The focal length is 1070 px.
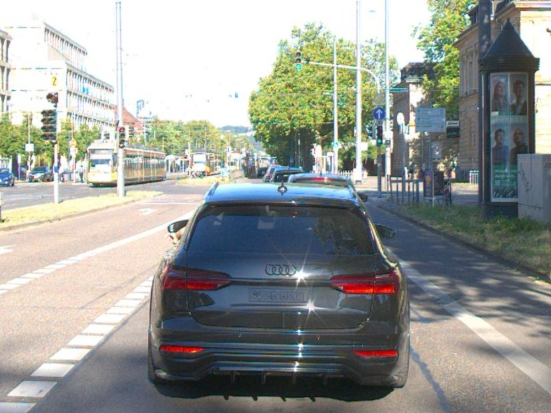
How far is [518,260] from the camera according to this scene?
18.1m

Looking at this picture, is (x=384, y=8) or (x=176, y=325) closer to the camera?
(x=176, y=325)

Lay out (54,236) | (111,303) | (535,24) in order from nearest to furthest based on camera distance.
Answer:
(111,303), (54,236), (535,24)

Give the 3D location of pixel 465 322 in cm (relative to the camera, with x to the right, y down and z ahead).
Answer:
(199, 116, 1130)

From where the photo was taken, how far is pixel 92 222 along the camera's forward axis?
95.7 feet

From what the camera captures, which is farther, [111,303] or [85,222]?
[85,222]

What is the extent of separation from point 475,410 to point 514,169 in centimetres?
2282

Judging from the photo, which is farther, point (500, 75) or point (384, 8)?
point (384, 8)

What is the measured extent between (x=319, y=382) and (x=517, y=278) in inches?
366

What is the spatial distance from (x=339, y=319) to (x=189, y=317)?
0.96 meters

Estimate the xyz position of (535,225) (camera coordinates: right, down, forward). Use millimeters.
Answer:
(5841, 411, 23998)

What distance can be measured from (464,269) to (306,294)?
1068 cm

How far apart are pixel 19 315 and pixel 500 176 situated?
20.4 metres

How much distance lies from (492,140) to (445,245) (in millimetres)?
7849

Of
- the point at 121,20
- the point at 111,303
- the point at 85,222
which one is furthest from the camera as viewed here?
the point at 121,20

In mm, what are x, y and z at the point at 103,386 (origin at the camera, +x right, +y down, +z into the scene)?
(-1255, 1242, 7856)

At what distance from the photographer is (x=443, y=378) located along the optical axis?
326 inches

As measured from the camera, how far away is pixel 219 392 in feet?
22.6

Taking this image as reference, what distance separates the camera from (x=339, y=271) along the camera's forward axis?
6.79 metres

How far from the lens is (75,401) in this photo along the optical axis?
7.29 m

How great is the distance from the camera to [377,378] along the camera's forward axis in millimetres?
6814

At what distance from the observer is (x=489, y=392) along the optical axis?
768cm

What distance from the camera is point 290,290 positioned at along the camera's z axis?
696 centimetres
